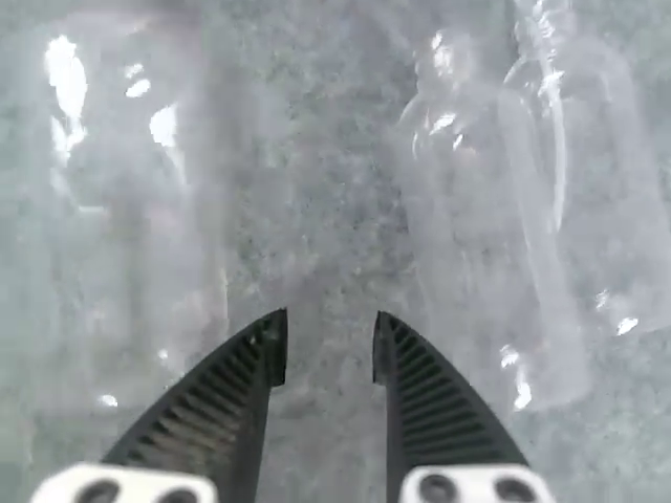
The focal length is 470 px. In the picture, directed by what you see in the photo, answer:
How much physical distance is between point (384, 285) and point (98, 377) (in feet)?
0.285

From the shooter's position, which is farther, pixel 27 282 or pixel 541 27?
pixel 541 27

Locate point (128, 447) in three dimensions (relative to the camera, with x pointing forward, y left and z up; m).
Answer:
(0.082, 0.037, -0.034)

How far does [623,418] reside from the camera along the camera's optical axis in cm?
17.1

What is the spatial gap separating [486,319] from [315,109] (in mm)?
91

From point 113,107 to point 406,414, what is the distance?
0.119m

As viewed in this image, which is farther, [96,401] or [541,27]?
[541,27]

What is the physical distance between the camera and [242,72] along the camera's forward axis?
0.499ft

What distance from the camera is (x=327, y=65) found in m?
0.160

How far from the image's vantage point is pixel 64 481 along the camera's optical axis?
0.072 metres

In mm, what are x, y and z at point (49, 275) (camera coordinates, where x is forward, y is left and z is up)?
(130, 80, -6)

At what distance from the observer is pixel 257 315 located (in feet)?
0.467

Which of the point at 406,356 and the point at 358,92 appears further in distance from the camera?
the point at 358,92

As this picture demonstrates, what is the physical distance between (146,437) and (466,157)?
0.133 m

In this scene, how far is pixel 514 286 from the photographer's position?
0.545 feet

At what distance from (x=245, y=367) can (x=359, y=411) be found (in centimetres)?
5.4

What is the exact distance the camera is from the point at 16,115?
0.133 meters

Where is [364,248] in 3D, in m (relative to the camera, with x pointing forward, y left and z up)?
(0.154, -0.007, 0.001)

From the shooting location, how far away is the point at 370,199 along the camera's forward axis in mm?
157

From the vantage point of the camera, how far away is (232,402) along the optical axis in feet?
0.311

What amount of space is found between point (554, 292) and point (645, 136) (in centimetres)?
7.9
